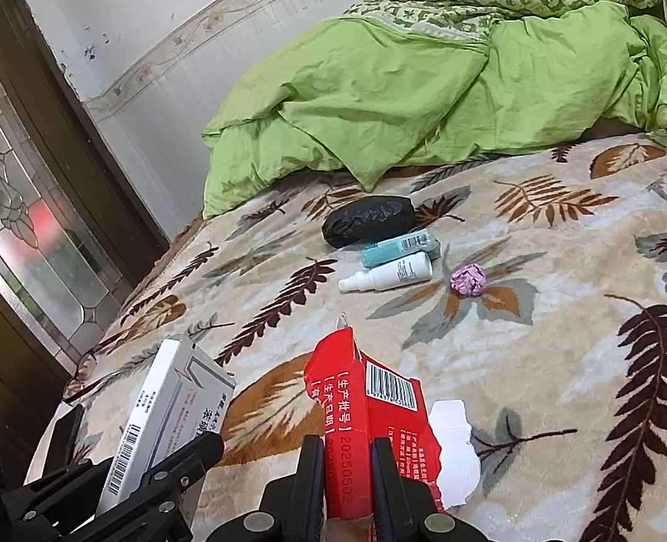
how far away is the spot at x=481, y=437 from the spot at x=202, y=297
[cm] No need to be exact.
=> 47
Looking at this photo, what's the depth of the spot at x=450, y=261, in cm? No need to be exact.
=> 40
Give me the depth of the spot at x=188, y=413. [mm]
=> 184
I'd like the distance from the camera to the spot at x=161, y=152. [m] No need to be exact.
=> 1.19
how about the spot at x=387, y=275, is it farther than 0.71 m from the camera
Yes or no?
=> no
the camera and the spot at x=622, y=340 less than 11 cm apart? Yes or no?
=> no
